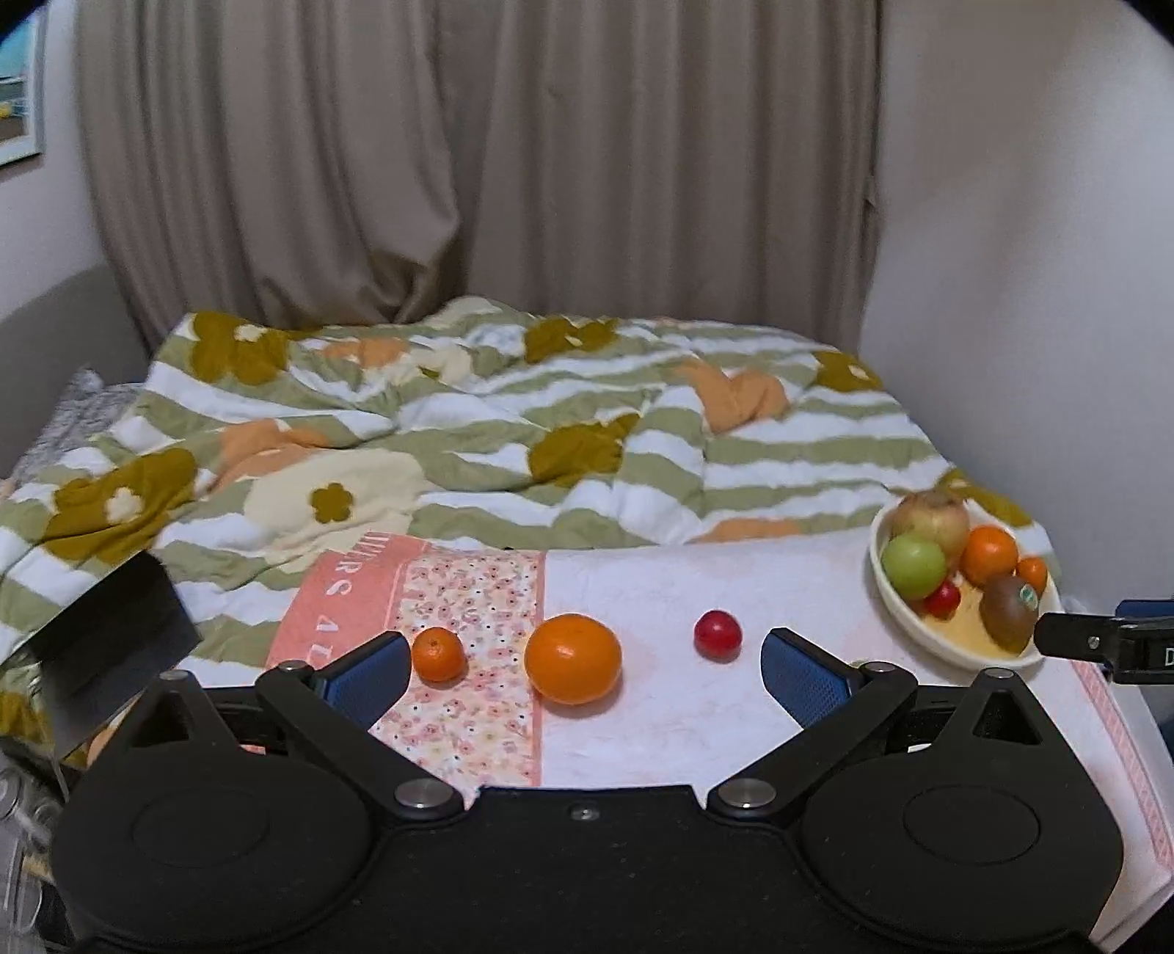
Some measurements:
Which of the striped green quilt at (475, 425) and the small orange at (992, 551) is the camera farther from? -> The striped green quilt.
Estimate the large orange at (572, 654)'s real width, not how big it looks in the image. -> Approx. 5.8 centimeters.
